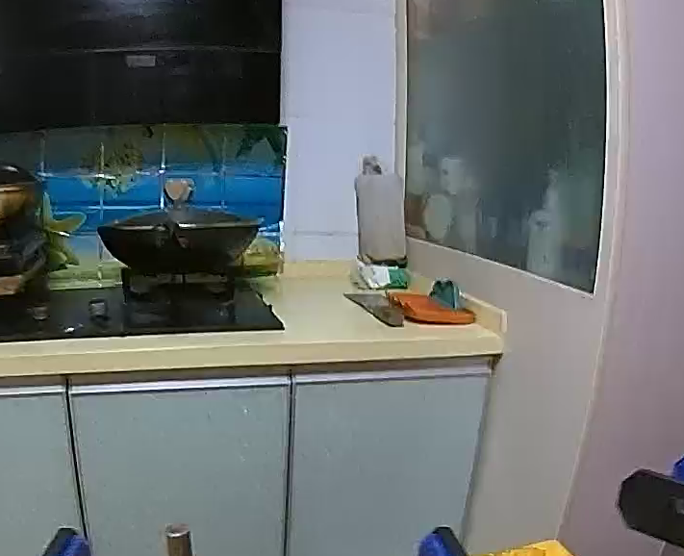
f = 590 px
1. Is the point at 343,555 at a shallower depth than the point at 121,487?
Nope
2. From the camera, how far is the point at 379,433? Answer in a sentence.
The depth of the point at 379,433 is 102.8 cm.
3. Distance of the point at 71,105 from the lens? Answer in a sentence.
The camera sees the point at 71,105 at a depth of 116.2 cm.
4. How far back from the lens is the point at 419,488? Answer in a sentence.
The camera's distance to the point at 419,488 comes out to 108.1 cm.
